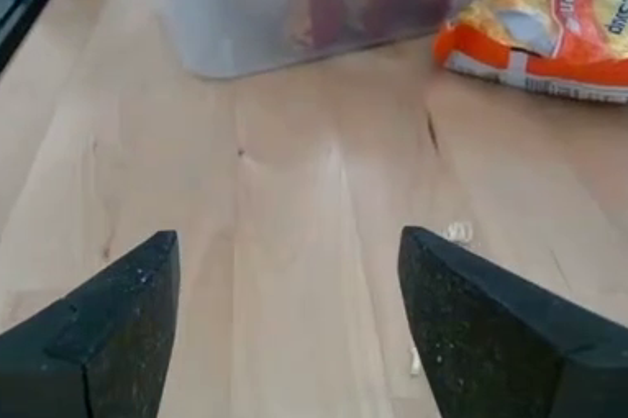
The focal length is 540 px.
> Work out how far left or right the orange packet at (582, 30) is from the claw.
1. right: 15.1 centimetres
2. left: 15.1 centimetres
1
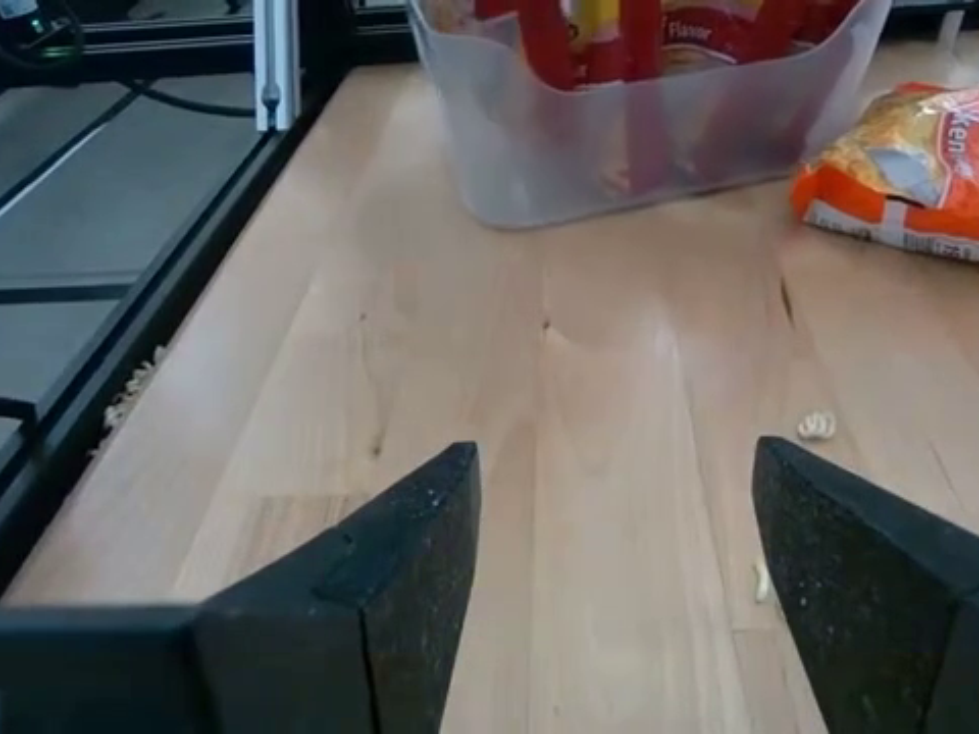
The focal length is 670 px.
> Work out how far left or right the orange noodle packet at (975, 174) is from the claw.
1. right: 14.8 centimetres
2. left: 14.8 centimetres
1
